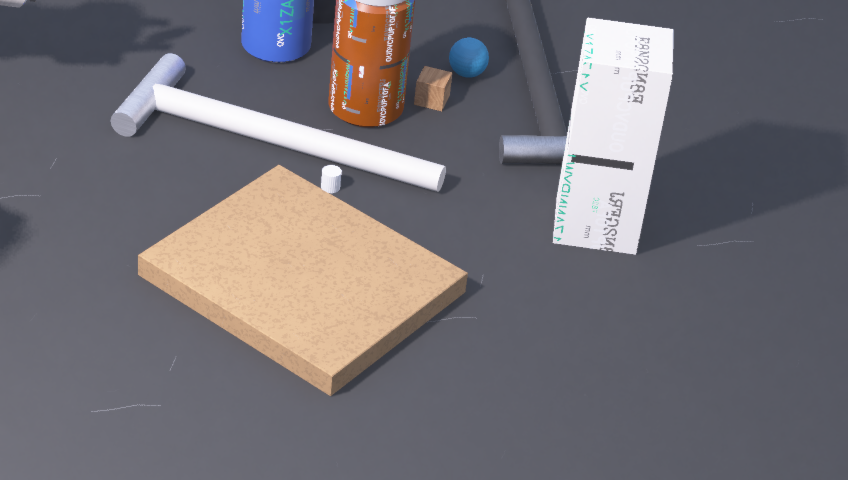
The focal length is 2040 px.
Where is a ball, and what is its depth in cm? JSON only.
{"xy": [468, 57], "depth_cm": 202.2}
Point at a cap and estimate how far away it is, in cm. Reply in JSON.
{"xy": [331, 179], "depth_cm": 187.3}
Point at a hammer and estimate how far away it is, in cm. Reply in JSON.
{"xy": [539, 94], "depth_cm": 199.8}
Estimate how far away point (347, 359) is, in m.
1.675
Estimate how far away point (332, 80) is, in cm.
195.6
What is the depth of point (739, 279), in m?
1.841
